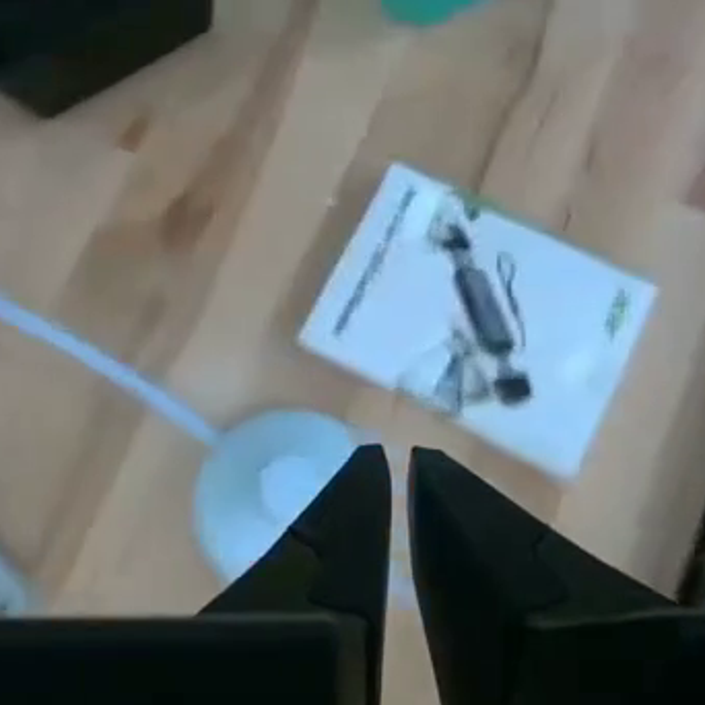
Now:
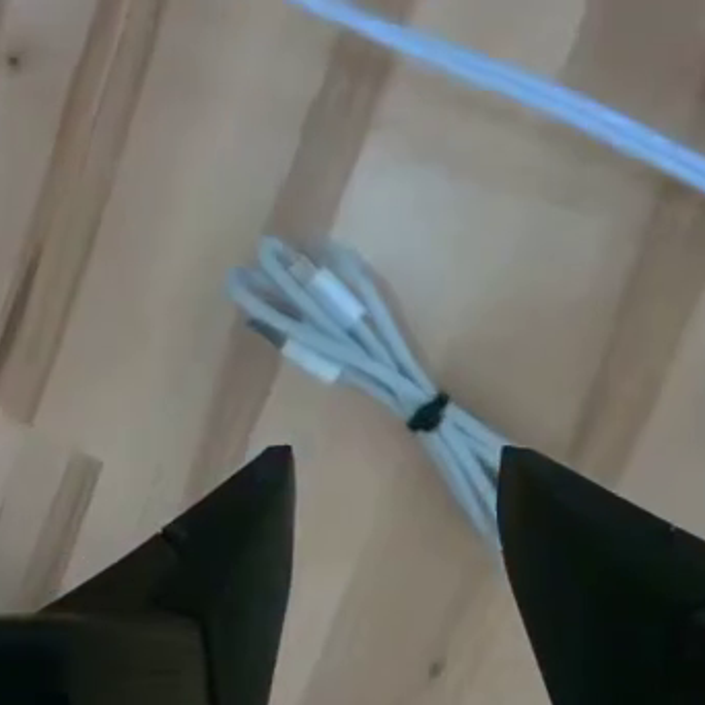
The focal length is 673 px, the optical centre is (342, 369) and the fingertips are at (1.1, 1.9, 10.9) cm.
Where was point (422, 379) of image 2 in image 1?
out of view
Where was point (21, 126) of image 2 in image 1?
out of view
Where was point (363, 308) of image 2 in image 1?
out of view
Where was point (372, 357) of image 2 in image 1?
out of view
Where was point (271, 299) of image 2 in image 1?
out of view
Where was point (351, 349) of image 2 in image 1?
out of view
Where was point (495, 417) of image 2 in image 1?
out of view
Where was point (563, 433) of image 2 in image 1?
[35, 537]
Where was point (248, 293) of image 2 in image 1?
out of view
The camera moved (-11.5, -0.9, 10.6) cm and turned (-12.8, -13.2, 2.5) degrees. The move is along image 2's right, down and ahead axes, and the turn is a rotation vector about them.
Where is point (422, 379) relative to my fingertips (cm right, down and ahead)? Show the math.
Match in image 1: out of view, so can't triangulate
Depth ≈ 17.8 cm
Right of the camera = (x - centre x) · depth / focal length = (422 - 342) · 17.8 / 673 = 2.1 cm
Down from the camera = (y - centre y) · depth / focal length = (379 - 369) · 17.8 / 673 = 0.3 cm
Offset = (right, down, depth) - fingertips = (2.1, 0.3, 17.8) - (1.1, 1.9, 10.9) = (1.0, -1.6, 6.9) cm
Between the fingers? no
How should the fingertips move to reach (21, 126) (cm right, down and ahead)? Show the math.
Match in image 1: out of view, so can't triangulate
Depth ≈ 21.6 cm
Right of the camera = (x - centre x) · depth / focal length = (21 - 342) · 21.6 / 673 = -10.3 cm
Down from the camera = (y - centre y) · depth / focal length = (126 - 369) · 21.6 / 673 = -7.8 cm
Offset = (right, down, depth) - fingertips = (-10.3, -7.8, 21.6) - (1.1, 1.9, 10.9) = (-11.4, -9.7, 10.7) cm
Between the fingers? no
